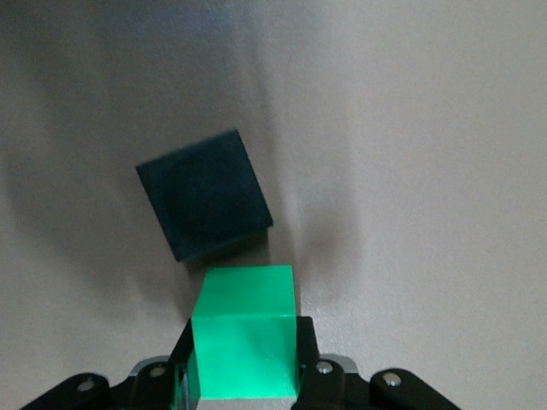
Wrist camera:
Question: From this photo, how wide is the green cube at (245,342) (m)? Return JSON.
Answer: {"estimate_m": 0.03}

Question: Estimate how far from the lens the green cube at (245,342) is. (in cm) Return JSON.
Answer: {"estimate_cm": 13}

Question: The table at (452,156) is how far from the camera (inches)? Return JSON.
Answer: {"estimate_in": 6}

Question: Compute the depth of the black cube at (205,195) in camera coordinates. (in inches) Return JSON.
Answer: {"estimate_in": 5}

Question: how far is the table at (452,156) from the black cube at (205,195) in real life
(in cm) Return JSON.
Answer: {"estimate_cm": 11}

